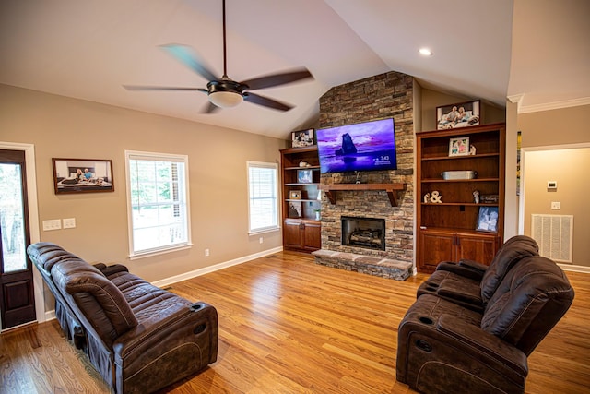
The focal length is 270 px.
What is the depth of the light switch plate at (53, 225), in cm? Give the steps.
Opposite edges: (42, 225), (61, 224)
Physical size ≈ 24.0 cm
Size in the image = sqrt((61 - 42)^2 + (225 - 224)^2) = 19 px
Depth = focal length * physical size / size in the image = 270 * 24.0 / 19 = 341.1 cm
